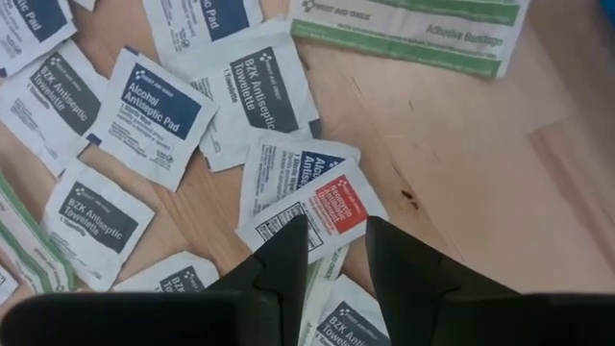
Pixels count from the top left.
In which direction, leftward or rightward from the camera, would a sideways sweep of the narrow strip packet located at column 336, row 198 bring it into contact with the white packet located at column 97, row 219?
leftward
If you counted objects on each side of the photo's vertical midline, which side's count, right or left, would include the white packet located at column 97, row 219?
left
